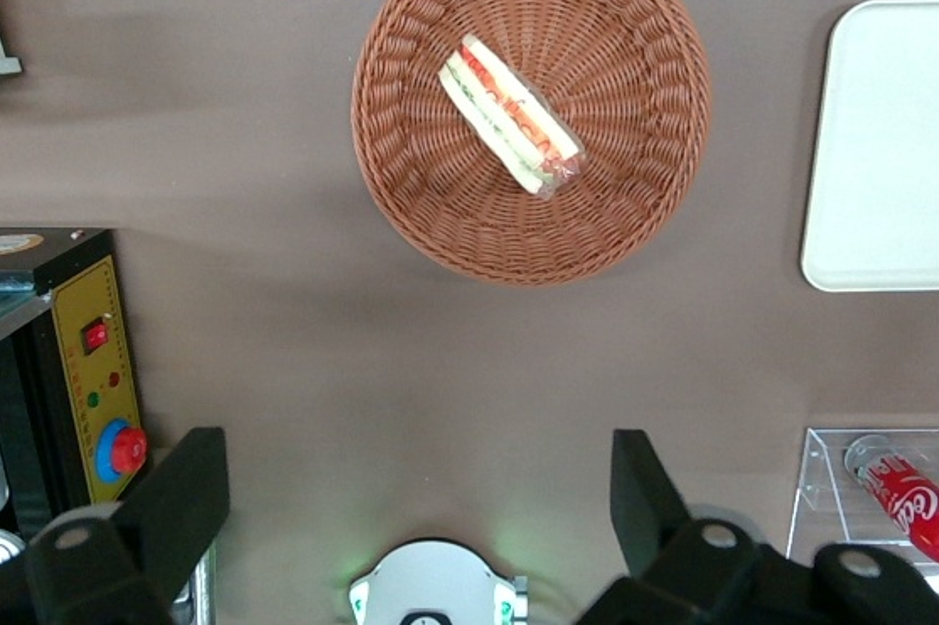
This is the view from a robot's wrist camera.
- Where does the sandwich at <508, 115> sit laterally compared with the fingertips (centimeters)?
- Right: 4.1 cm.
- fingertips to the basket at <435, 179> under 20 cm?
- No.
- How much approach distance remains between the fingertips and the sandwich at <508, 115> (centimeters)?
- ~35.4 cm.
